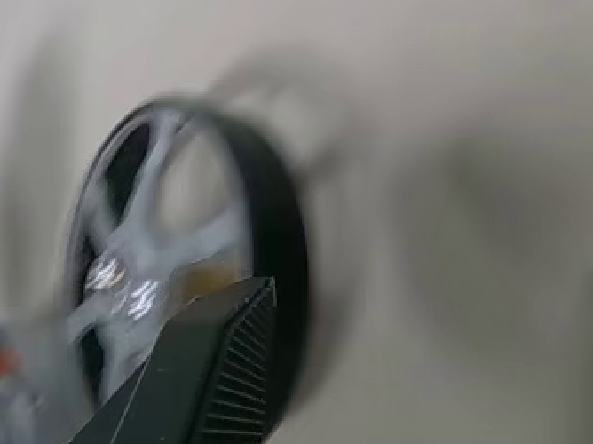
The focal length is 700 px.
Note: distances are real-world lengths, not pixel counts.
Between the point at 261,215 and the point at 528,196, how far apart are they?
0.051 m

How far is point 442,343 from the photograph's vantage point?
0.124 m

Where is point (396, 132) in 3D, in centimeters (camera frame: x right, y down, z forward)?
(2.1, -1.8, 13.9)

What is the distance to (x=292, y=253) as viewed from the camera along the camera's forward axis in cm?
14.1

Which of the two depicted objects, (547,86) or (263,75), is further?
(263,75)

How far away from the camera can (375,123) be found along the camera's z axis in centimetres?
14.4

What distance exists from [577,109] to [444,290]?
0.040m

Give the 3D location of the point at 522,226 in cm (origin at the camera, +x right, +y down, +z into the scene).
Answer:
(3.9, 0.1, 11.5)

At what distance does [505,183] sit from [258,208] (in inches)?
1.89

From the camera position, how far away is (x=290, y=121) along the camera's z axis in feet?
0.538

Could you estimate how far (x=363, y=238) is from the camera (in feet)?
0.467

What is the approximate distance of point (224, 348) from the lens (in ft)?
0.244

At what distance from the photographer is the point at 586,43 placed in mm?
111

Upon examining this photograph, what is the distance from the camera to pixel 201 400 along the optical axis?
0.220ft

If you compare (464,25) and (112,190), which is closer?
(464,25)

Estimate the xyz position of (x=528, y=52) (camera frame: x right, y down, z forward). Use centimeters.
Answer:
(4.1, -3.0, 11.8)

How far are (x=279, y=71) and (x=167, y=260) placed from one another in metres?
0.053

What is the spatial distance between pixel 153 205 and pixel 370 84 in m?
0.059

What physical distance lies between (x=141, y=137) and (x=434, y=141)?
0.074 metres

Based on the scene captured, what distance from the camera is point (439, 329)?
125 mm
